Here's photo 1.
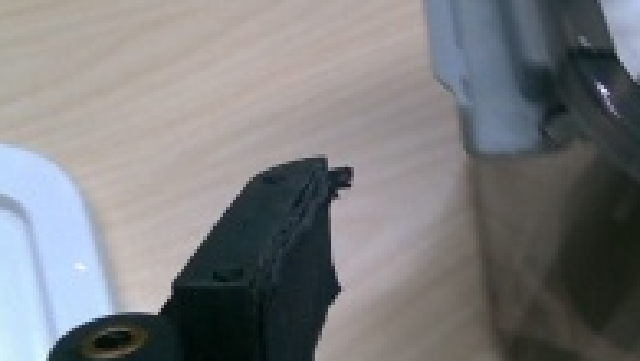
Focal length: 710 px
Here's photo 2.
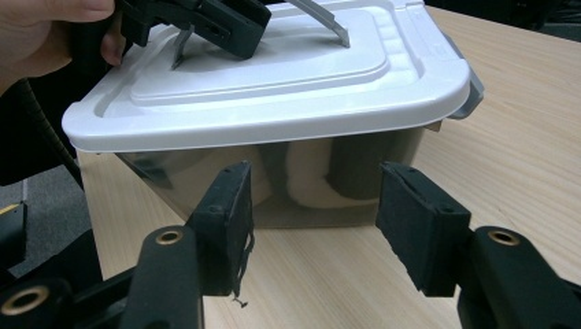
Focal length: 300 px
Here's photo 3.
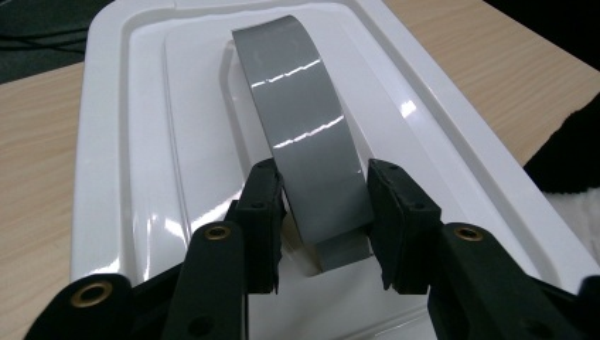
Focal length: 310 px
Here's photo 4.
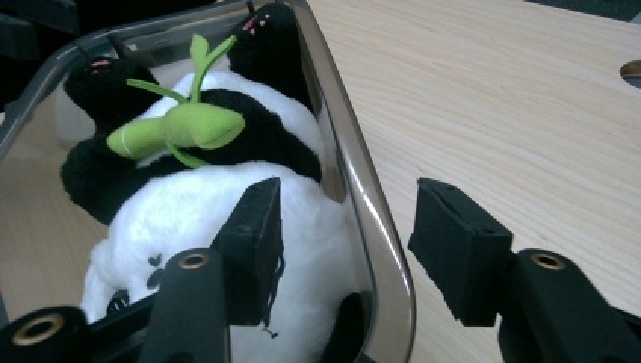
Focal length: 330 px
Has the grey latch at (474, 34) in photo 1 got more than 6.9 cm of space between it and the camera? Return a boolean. true
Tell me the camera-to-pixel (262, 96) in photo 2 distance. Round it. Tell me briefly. I'd estimate 17 cm.
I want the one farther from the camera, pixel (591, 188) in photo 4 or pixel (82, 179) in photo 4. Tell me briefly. I'd go with pixel (591, 188) in photo 4.
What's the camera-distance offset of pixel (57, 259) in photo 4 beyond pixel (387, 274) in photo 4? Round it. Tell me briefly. Close to 16 cm.
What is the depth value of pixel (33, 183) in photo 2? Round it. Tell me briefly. Approximately 130 cm.
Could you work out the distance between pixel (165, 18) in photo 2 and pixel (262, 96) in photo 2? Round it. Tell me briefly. Around 7 cm.
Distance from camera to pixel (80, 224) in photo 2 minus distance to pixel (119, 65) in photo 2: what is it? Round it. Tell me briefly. by 88 cm
